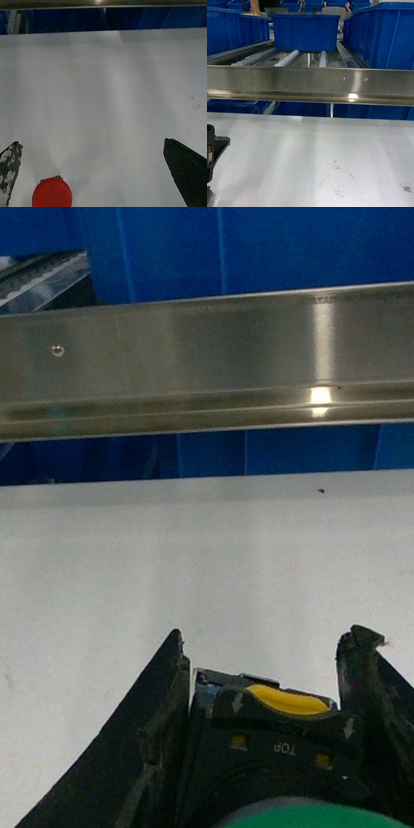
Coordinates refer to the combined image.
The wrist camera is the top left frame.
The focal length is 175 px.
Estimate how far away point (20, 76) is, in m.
0.30
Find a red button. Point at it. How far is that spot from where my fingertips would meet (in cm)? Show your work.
Where the fingertips would meet: at (94, 147), depth ~ 10.0 cm
Red button: at (52, 194), depth ~ 15.5 cm
Forward = object depth - fingertip depth = 15.5 - 10.0 = 5.5 cm
Right of the fingertips ~ -3.3 cm
Down from the fingertips ~ 5.4 cm
Straight-line distance = sqrt(forward**2 + right**2 + down**2) = sqrt(5.5**2 + (-3.3)**2 + 5.4**2) = 8.4 cm
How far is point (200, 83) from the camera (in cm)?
31.6
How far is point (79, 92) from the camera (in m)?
0.29
